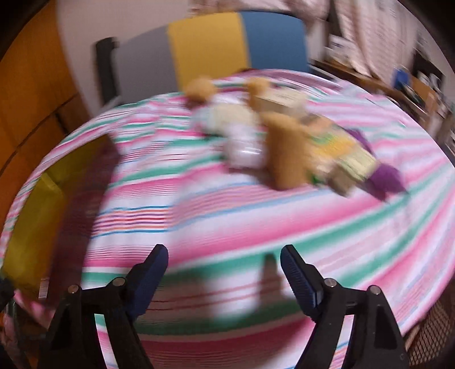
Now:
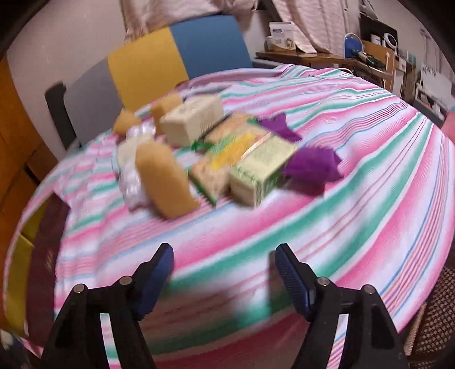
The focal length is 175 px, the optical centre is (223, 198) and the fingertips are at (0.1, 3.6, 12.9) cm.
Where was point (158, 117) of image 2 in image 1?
[252, 94]
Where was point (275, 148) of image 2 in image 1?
[364, 155]
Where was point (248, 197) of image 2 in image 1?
[343, 186]
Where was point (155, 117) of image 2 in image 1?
[250, 93]
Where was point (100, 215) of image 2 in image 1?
[181, 168]
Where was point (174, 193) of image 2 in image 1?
[296, 165]
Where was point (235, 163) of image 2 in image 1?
[341, 158]
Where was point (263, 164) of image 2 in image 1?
[361, 165]
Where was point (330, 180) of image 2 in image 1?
[394, 192]
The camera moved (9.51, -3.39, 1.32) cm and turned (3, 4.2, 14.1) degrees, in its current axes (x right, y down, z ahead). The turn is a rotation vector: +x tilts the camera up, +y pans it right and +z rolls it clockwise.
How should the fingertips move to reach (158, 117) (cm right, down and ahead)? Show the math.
Match in image 1: (252, 94)
Lens distortion: too large to triangulate
Depth by eye ~ 25.5 cm
Right of the camera ~ -10.9 cm
Down from the camera ~ -13.5 cm
From the fingertips = (right, down, depth) - fingertips = (-10.9, -13.5, 25.5) - (0.1, 3.6, 12.9) = (-11.0, -17.1, 12.6) cm
If I closed now, would that point be between the fingertips? no
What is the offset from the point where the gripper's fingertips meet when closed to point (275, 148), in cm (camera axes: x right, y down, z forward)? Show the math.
Match in image 1: (364, 155)
Lens distortion: too large to triangulate
Depth by eye ~ 15.9 cm
Right of the camera ~ 5.0 cm
Down from the camera ~ -4.9 cm
From the fingertips = (right, down, depth) - fingertips = (5.0, -4.9, 15.9) - (0.1, 3.6, 12.9) = (4.9, -8.5, 3.0) cm
If I closed now, would that point be between the fingertips? no
